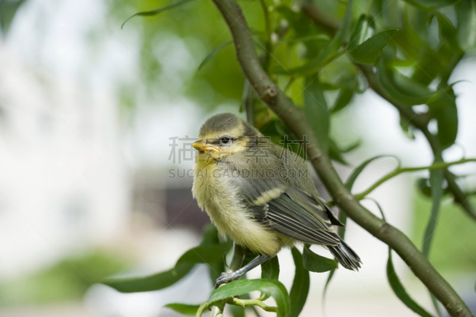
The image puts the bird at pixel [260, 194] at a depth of 32.5 cm.
